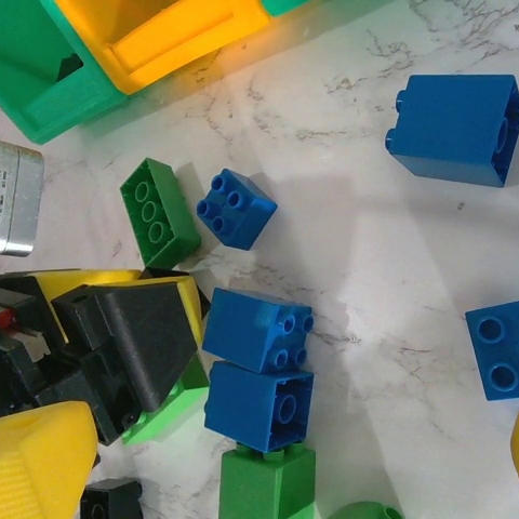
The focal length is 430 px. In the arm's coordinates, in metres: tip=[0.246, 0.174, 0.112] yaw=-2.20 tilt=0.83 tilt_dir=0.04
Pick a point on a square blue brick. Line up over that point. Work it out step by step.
Square blue brick: at (456, 130)
Spot straight below the gripper: (440, 389)
Error right in the image ≈ 0.021 m
Error up in the image ≈ 0.093 m
Image right, in the arm's axes = (cos(yaw), sin(yaw)) = (cos(-2.20), sin(-2.20)) = (-0.589, -0.808)
Image up, in the arm's axes = (-sin(yaw), cos(yaw)) = (0.808, -0.589)
Move = error right × image right + error up × image up = 0.021 × (-0.589, -0.808) + 0.093 × (0.808, -0.589) = (0.063, -0.072) m
Goal = tip + move = (0.246, 0.174) + (0.063, -0.072) = (0.309, 0.102) m
Distance to move = √(0.063² + (-0.072)²) = 0.096 m
Lined up to begin with (within 0.02 m)? 0.096 ≥ 0.02, so no
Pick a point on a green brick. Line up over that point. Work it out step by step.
Green brick: at (269, 486)
Spot straight below the gripper: (440, 389)
Error right in the image ≈ -0.064 m
Error up in the image ≈ -0.041 m
Image right, in the arm's axes = (cos(yaw), sin(yaw)) = (cos(-2.20), sin(-2.20)) = (-0.589, -0.808)
Image up, in the arm's axes = (-sin(yaw), cos(yaw)) = (0.808, -0.589)
Move = error right × image right + error up × image up = -0.064 × (-0.589, -0.808) + (-0.041) × (0.808, -0.589) = (0.005, 0.076) m
Goal = tip + move = (0.246, 0.174) + (0.005, 0.076) = (0.251, 0.250) m
Distance to move = √(0.005² + 0.076²) = 0.076 m
Lined up to begin with (within 0.02 m)? 0.076 ≥ 0.02, so no
